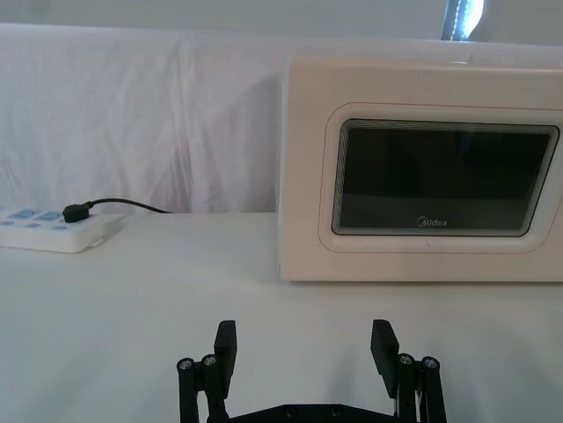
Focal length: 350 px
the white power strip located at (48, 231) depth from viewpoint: 46.5 centimeters.
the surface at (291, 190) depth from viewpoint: 35.8 centimeters.
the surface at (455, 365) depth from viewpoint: 30.0 centimeters.
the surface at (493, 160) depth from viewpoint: 36.4 centimeters.
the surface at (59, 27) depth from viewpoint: 57.2 centimeters.
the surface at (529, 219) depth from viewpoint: 39.4 centimeters.
